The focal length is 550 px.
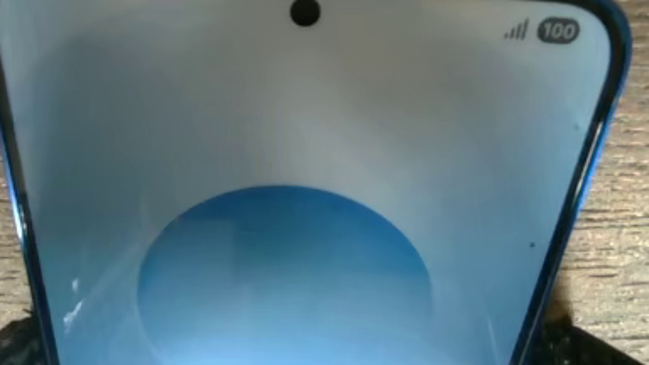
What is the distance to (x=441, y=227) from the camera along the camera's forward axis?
0.237 ft

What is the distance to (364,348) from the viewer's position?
8.2 cm

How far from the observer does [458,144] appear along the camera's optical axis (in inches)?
2.60

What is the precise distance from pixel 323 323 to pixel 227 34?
4.3 cm

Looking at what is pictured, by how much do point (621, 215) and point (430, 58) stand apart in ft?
0.151

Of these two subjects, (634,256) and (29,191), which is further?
(634,256)

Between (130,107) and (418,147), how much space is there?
34 mm

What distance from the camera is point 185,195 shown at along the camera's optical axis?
6.9 centimetres

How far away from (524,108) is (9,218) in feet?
0.251

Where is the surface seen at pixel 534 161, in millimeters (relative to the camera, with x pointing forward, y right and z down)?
(68, 26, -3)

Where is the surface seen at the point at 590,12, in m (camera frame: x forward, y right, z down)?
(0.060, 0.029, -0.019)

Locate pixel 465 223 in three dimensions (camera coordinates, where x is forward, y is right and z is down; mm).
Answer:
(72, 18, 5)

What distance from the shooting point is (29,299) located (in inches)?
3.62

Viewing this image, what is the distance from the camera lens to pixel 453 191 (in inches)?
2.73

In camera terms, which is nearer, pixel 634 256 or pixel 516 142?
pixel 516 142

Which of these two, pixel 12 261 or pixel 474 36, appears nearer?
pixel 474 36

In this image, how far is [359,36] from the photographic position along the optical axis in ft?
0.196

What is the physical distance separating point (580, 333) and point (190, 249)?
0.065 meters

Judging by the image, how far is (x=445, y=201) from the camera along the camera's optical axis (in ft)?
0.231

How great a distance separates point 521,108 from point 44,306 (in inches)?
2.73

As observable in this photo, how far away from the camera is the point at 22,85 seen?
2.44 inches
